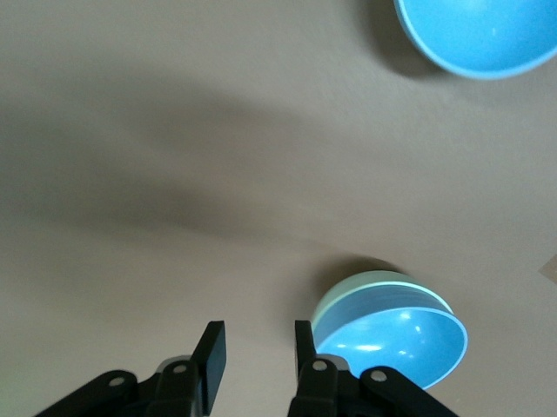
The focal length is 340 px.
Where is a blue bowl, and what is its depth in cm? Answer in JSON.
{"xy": [370, 314], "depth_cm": 24.1}
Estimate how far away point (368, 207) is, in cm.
30.7
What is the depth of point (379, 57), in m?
0.261
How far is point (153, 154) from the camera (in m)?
0.288
